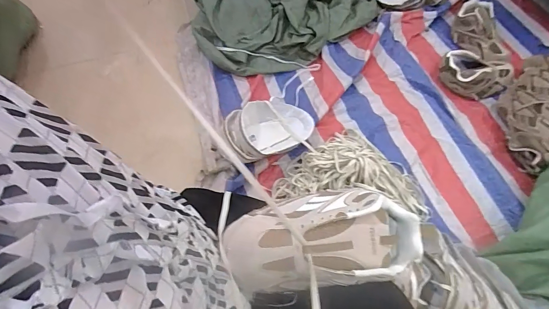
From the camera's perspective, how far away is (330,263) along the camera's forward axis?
1.364 feet

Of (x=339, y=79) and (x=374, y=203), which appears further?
(x=339, y=79)

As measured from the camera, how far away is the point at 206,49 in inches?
43.82

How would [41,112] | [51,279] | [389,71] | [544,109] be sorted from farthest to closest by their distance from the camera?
1. [389,71]
2. [544,109]
3. [41,112]
4. [51,279]

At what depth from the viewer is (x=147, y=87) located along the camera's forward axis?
1.181 metres

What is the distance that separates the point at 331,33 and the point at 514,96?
0.585 meters

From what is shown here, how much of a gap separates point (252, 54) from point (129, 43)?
0.495 m

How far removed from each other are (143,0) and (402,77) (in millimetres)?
1133

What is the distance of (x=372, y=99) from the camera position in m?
1.039

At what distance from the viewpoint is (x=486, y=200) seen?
0.890 meters

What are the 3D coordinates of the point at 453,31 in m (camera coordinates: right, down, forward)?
(0.629, -0.431, 1.133)

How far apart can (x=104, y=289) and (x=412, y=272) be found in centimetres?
63.7

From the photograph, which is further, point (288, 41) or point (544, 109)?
point (288, 41)

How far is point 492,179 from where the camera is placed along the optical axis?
0.887 m

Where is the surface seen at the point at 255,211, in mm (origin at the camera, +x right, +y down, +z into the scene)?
(-27, 81, 463)

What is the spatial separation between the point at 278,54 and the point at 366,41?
328 mm

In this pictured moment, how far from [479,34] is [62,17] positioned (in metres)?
1.649

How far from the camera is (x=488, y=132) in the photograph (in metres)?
1.025

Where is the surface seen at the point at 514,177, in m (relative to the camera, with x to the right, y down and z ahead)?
(0.685, 0.065, 0.921)

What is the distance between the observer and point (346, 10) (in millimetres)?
1143

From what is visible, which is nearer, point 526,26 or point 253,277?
point 253,277

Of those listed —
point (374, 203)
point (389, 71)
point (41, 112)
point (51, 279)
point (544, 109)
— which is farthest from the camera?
point (389, 71)

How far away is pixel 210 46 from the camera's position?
3.626 feet
